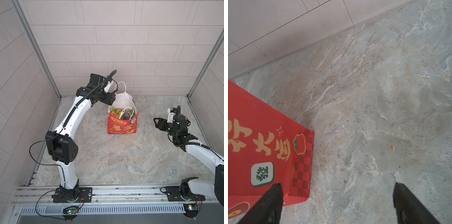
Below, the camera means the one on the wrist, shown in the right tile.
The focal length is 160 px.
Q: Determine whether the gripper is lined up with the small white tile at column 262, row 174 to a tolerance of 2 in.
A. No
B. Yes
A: A.
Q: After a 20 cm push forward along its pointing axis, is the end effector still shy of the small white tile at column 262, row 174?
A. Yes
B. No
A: B.
